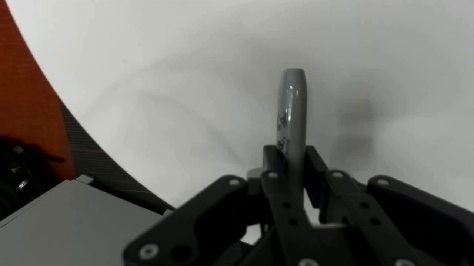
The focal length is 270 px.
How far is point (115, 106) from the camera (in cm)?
24.5
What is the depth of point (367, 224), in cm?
8.8
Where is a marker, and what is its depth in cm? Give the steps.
Location: (291, 92)
Edges: (277, 131), (305, 132)
Size in pixels = √((305 - 277)² + (132 - 131)²) = 28 px
Real size ≈ 1.6 cm
Depth = focal length · real size / size in pixels = 270 · 1.6 / 28 = 15.4 cm
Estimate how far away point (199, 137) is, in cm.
24.5
